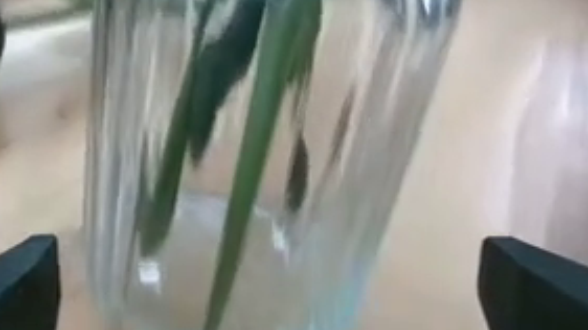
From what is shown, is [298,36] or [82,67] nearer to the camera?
[298,36]

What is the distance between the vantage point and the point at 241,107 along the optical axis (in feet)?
0.307

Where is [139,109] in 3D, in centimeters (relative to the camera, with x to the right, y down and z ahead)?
(-2.3, -0.8, 9.8)

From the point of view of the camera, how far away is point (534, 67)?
304 millimetres

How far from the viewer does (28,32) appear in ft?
0.766

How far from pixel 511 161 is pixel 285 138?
145mm

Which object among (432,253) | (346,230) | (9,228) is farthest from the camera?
(432,253)

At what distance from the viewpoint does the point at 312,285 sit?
0.114 m

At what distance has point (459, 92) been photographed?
0.263 meters

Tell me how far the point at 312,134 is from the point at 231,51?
1.7cm

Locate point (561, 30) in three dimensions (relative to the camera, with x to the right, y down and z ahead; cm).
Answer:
(13.4, -6.8, 35.7)

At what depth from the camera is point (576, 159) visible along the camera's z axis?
235 millimetres

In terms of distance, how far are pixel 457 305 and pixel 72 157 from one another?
0.102m

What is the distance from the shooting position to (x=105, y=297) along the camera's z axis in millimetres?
125

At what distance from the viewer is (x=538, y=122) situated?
0.254m

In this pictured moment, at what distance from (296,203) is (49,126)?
0.358 ft

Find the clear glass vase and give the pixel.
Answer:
[258,107]

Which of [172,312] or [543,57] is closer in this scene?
[172,312]
